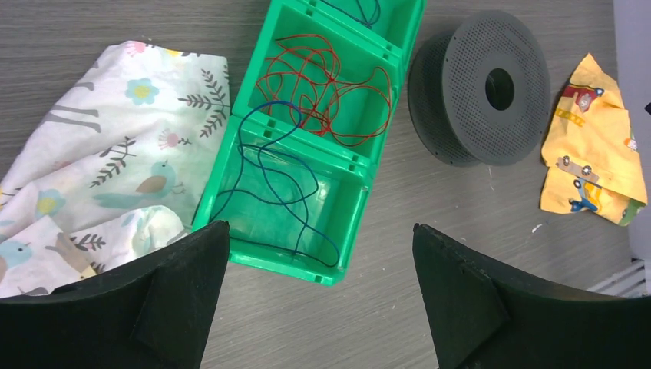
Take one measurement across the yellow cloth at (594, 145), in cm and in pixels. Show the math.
Physical span ~ 27.2 cm
Opposite edges: (593, 210), (597, 64)
Span in pixels = sqrt((597 - 593)**2 + (210 - 64)**2) = 146 px
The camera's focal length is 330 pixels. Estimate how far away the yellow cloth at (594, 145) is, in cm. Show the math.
Distance = focal length * physical span / span in pixels = 330 * 27.2 / 146 = 61.5 cm
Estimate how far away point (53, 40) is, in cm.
29.3
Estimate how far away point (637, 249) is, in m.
0.698
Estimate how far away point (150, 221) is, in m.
0.283
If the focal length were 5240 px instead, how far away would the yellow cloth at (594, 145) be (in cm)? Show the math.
Distance = focal length * physical span / span in pixels = 5240 * 27.2 / 146 = 976.2 cm
